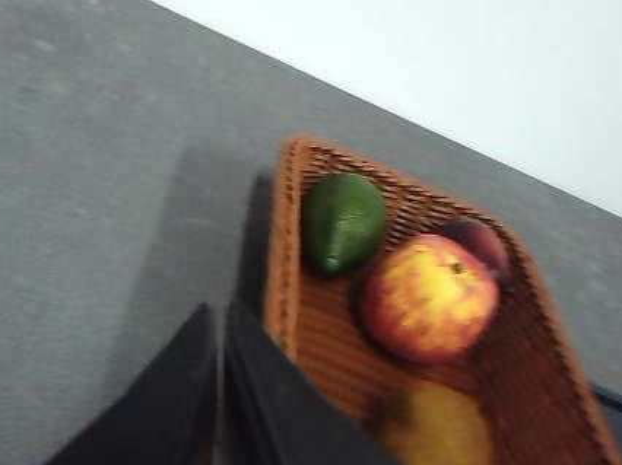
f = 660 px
How much left-right adjustment before the fingers are lined up with the golden oval fruit?
a) right 9.6 centimetres b) left 9.6 centimetres
Answer: a)
What direction, left or right, puts the gripper in line with the green avocado-like fruit?
a) right b) left
Answer: a)
Please tell me the depth of the green avocado-like fruit as seen from the camera.
a) 25.4 centimetres b) 41.3 centimetres
Answer: b)
What's the camera depth reading for the golden oval fruit?
a) 20.8 centimetres b) 14.4 centimetres c) 30.0 centimetres d) 10.0 centimetres
Answer: c)
